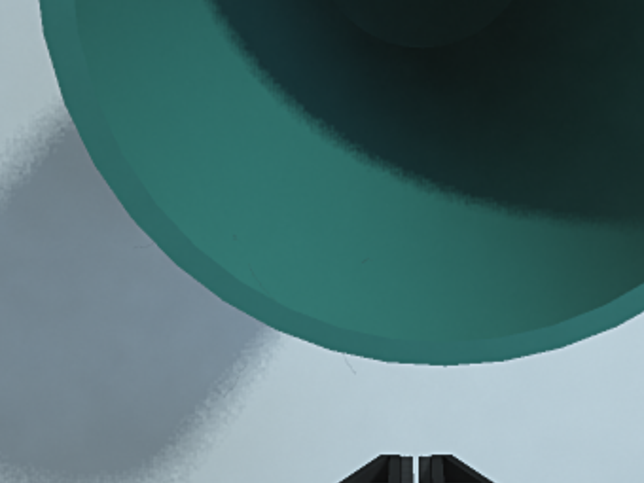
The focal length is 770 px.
Which of the cup at x=451, y=38 or pixel x=627, y=17 is the shorter distance from the camera?
pixel x=627, y=17

closest to cam between pixel x=38, y=112 and pixel x=163, y=127?
pixel x=163, y=127

For this image, is pixel x=268, y=171 less than 6 in away from the camera?
yes

Estimate the camera's range to pixel x=593, y=396.
7.7 in

